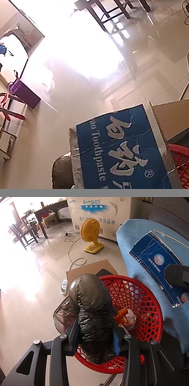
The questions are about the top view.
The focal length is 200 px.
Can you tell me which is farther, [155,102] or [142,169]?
[155,102]

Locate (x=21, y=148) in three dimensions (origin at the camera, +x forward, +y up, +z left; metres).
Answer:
(1.867, -0.487, 0.730)

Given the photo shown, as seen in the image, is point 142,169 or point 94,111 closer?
point 142,169

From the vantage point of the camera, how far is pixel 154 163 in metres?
0.099

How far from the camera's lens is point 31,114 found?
2.201 meters

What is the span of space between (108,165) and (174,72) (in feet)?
3.871

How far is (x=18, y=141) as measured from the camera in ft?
6.616

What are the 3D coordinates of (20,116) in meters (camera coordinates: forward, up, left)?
(2.223, -0.213, 0.859)

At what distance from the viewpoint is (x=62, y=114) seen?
1734mm

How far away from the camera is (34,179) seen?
1.407 m

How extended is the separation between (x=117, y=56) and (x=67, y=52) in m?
1.166

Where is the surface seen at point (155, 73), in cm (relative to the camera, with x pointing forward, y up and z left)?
(128.1, 14.2, -38.8)

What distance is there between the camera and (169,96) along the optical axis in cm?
106.7

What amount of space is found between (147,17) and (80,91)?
1031mm

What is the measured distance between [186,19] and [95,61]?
0.932m

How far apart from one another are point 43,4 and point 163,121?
4.640 m

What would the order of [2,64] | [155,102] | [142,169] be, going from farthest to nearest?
[2,64] → [155,102] → [142,169]

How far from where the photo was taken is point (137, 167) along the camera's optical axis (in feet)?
0.327

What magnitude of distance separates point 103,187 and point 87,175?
0.012 m

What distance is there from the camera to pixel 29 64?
12.144 ft

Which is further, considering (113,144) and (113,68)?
(113,68)

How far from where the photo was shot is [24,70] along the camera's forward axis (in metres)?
3.595

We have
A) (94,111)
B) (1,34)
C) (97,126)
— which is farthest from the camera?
(1,34)
